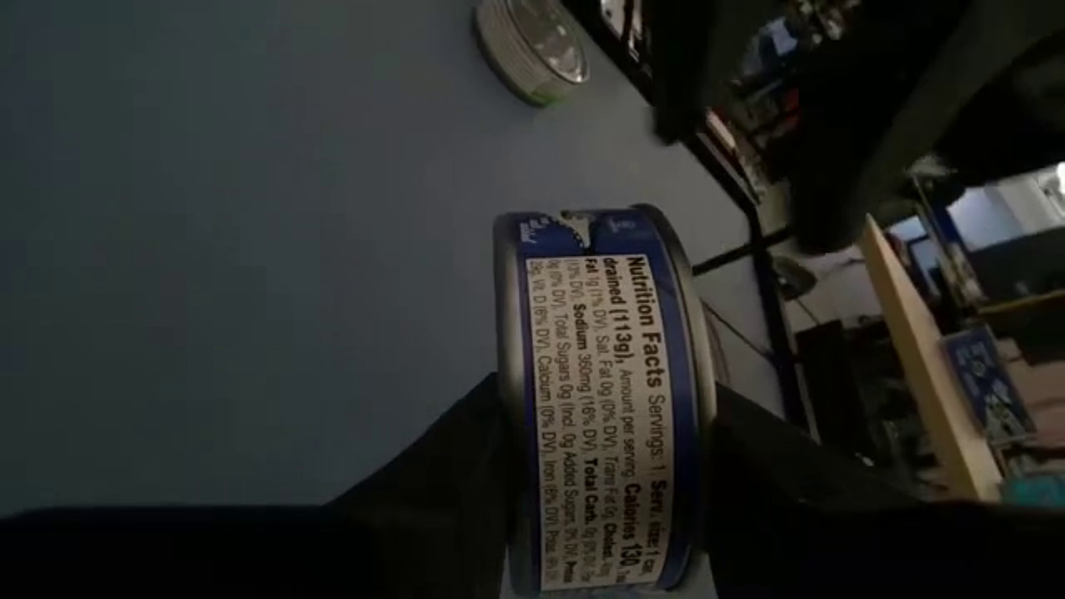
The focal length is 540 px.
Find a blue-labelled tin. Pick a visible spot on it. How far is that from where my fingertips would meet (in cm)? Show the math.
Where the fingertips would meet: at (587, 394), depth ≈ 10.9 cm
Blue-labelled tin: at (619, 415), depth ≈ 8.4 cm
Forward = object depth - fingertip depth = 8.4 - 10.9 = -2.5 cm
Right of the fingertips ≈ 0.3 cm
Down from the fingertips ≈ -0.1 cm
Total distance = √(forward² + right² + down²) = √((-2.5)² + 0.3² + (-0.1)²) = 2.5 cm
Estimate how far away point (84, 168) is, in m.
0.159
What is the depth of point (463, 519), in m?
0.063
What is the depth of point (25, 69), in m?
0.158
